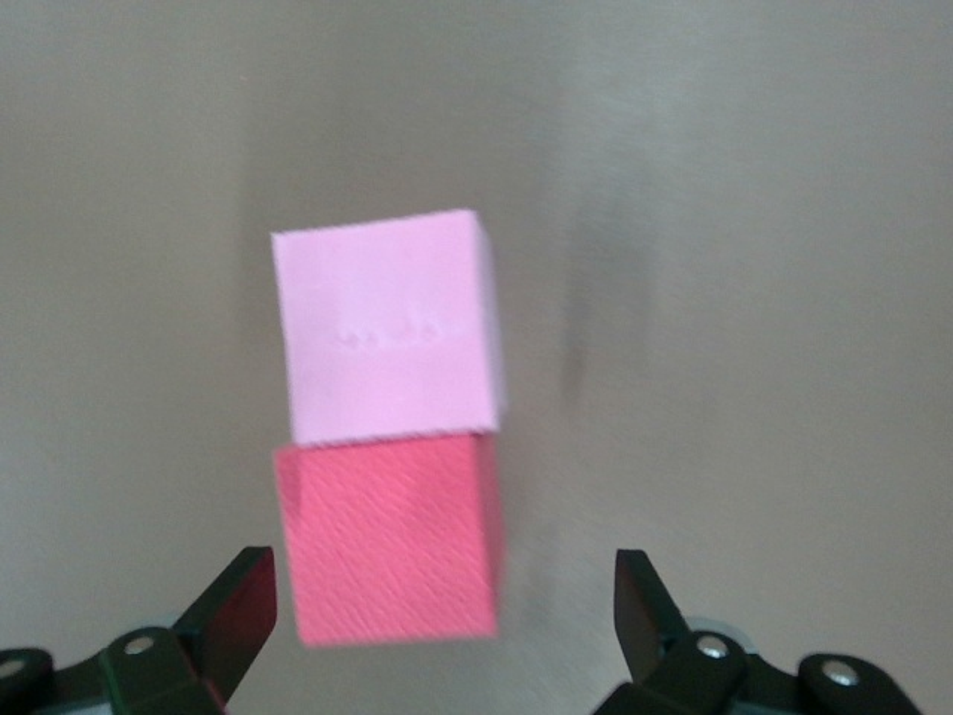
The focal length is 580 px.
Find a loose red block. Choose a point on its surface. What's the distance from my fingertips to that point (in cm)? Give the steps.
Where the fingertips would meet: at (444, 582), depth ≈ 16.4 cm
Loose red block: at (387, 539), depth ≈ 16.8 cm
Forward = object depth − fingertip depth = 16.8 − 16.4 = 0.4 cm
Right of the fingertips ≈ -1.7 cm
Down from the fingertips ≈ -1.1 cm
Distance = √(forward² + right² + down²) = √(0.4² + (-1.7)² + (-1.1)²) = 2.1 cm
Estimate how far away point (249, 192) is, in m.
0.23
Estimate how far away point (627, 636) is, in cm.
13.7
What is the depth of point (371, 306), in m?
0.17
